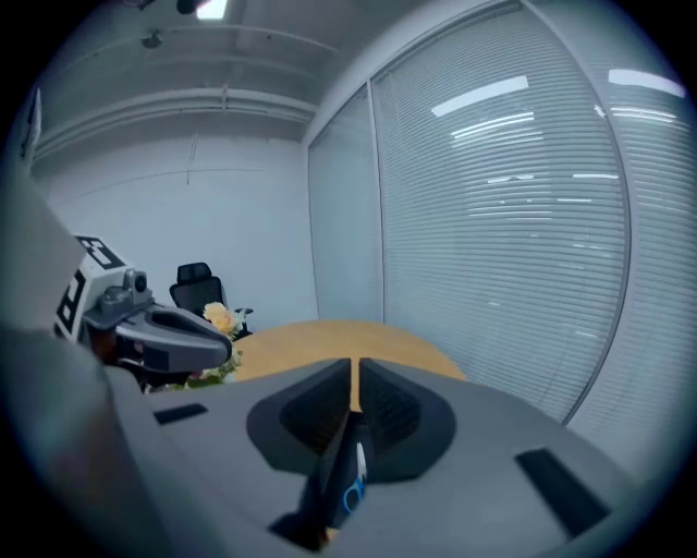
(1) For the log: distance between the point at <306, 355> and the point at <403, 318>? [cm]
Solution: 58.0 centimetres
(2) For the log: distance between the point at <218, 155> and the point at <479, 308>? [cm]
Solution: 257.7 centimetres
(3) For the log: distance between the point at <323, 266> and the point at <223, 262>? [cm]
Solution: 108.3 centimetres
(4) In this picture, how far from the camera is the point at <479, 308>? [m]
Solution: 0.561 metres
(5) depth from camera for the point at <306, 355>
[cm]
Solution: 59.2 centimetres
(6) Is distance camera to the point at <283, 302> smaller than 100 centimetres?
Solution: no
